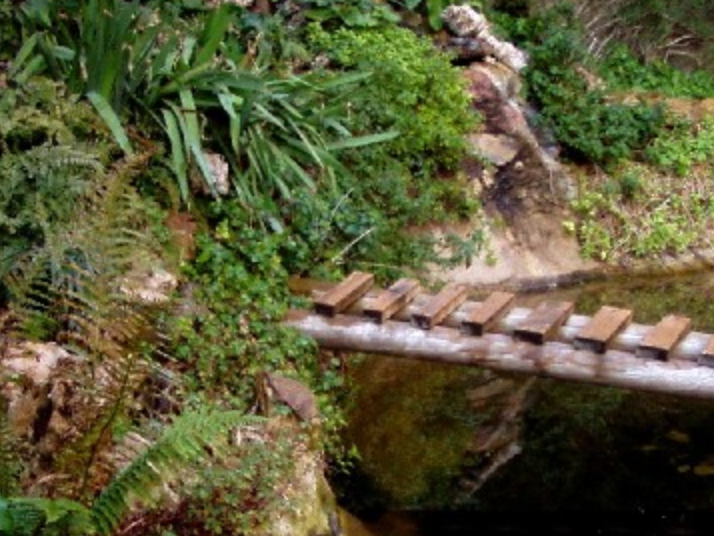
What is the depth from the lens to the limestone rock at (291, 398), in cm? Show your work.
Edges: (264, 376), (320, 416)
Real size parallel to the image plane ≈ 28.9 cm
Size in the image = √((320 - 264)² + (416 - 376)²) = 69 px
Focal length ≈ 1330 px
Distance = focal length × real size / size in the image = 1330 × 28.9 / 69 = 557.1 cm
